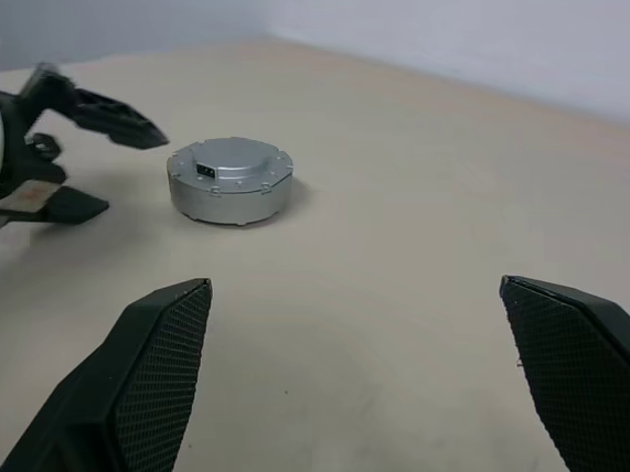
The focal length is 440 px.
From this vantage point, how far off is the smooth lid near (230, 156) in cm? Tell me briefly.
31.8 cm.
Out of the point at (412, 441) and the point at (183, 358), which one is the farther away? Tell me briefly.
The point at (412, 441), by depth.
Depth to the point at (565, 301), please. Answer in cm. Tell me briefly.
Estimated at 8.0 cm.
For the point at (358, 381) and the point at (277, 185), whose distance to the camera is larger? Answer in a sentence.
It's the point at (277, 185).
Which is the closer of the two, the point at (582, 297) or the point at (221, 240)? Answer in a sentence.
Pretty sure it's the point at (582, 297).
